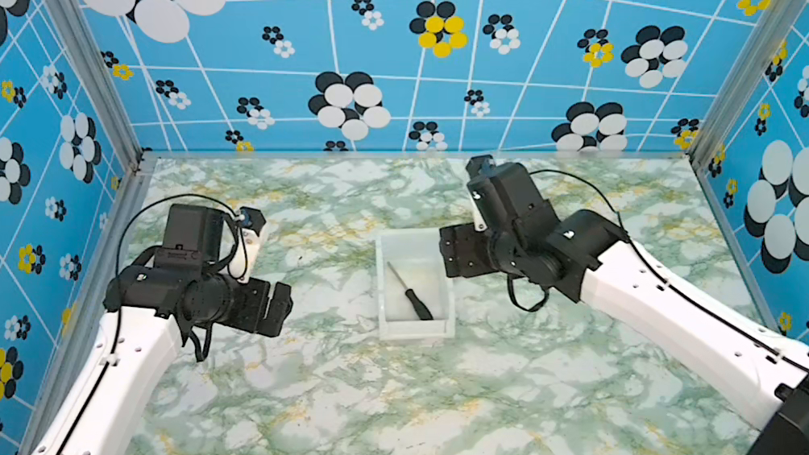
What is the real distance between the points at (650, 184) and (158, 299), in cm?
98.3
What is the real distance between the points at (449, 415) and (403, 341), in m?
0.137
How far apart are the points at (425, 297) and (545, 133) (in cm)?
46.3
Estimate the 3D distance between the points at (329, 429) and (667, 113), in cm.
88.2
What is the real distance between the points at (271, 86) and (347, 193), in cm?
25.3
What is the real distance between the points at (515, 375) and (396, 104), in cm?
56.2
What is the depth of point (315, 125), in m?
1.215
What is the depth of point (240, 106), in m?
1.181
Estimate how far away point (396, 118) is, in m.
1.221
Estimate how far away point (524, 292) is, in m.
1.023
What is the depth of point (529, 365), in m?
0.935
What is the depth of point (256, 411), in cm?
89.3
